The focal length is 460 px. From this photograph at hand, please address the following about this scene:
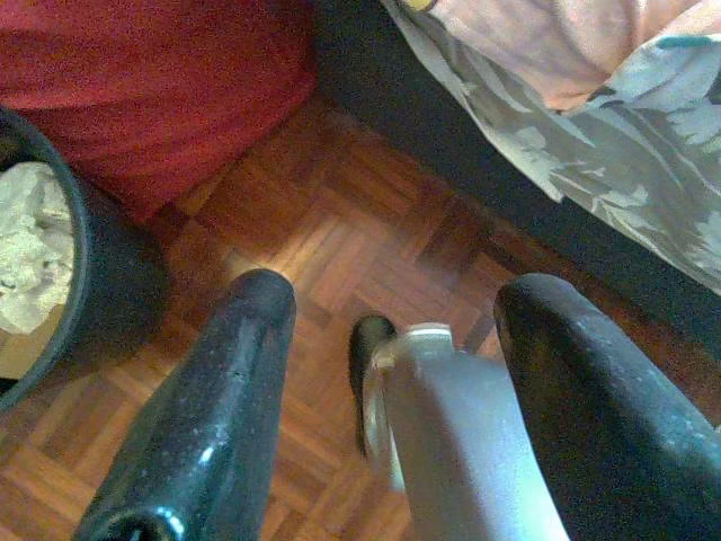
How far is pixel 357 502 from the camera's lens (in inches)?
24.99

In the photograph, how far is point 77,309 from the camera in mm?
358

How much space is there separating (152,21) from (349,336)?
43.4 centimetres

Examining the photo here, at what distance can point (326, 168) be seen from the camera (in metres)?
0.667

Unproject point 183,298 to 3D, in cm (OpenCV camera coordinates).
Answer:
(-24.9, 4.0, 64.1)

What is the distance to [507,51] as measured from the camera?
333 mm

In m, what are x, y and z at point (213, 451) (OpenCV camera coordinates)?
(-0.018, 0.022, 0.055)

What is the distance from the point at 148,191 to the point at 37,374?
10.39 inches

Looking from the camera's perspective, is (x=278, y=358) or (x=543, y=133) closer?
(x=278, y=358)

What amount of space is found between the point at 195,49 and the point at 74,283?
0.248 m

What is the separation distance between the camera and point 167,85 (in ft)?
1.472

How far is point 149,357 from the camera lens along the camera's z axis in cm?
63.3

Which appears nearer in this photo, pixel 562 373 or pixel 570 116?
pixel 562 373

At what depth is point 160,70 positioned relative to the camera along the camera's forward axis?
16.97 inches

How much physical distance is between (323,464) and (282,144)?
1.506 ft

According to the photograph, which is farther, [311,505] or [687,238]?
[311,505]

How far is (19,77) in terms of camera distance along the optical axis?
34.6 centimetres

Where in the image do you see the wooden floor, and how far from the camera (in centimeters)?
(338,202), 66.5 centimeters

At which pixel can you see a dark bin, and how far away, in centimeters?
(103, 283), 39.7 centimeters
